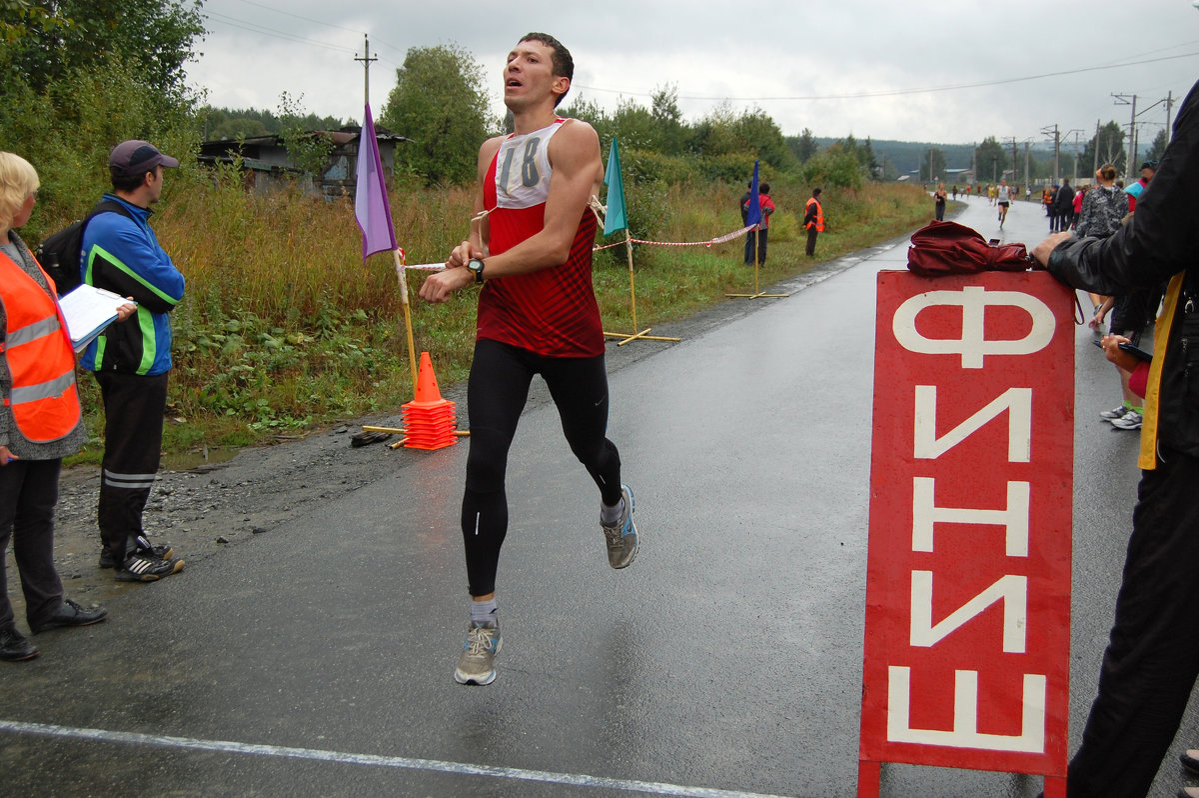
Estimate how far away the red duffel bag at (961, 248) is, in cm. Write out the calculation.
Endpoints: (907, 257), (1030, 258)
Physical size ≈ 31.3 cm
Size in the image = √((1030 - 907)² + (258 - 257)²) = 123 px
Focal length ≈ 960 px
Distance from the camera = focal length · physical size / size in the image = 960 · 31.3 / 123 = 244.3 cm
